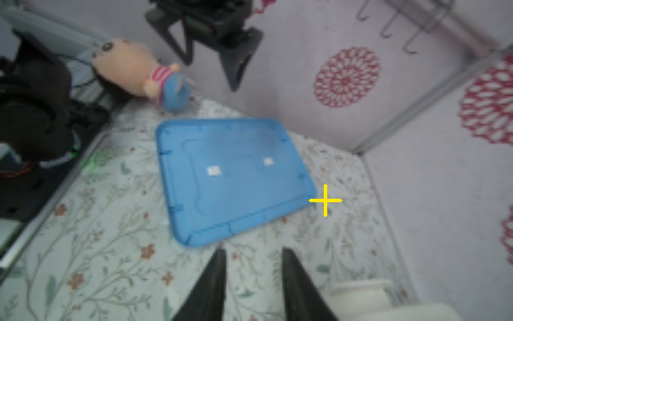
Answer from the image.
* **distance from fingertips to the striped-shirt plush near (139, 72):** 37.2 cm
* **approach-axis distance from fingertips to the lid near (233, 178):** 25.5 cm
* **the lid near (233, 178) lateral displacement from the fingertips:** Left 4.1 cm
